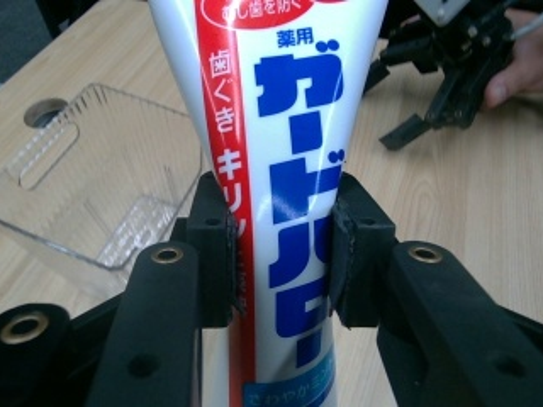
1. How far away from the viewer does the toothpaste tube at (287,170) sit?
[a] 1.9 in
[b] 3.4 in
b
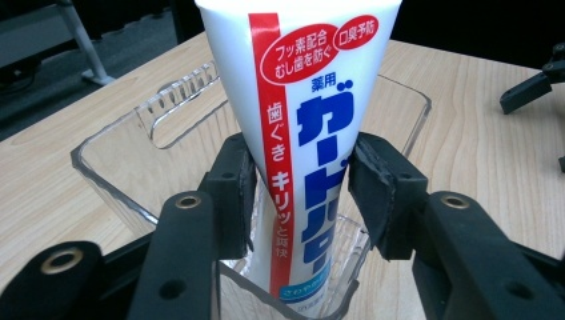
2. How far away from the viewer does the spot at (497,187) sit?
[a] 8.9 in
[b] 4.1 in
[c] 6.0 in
a
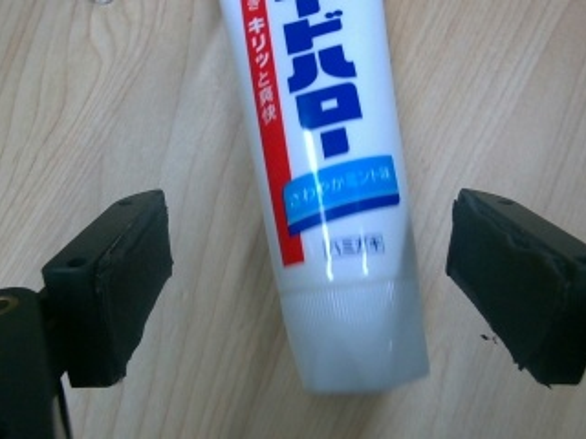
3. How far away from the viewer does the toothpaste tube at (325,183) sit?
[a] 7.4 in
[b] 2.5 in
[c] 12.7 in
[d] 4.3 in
d
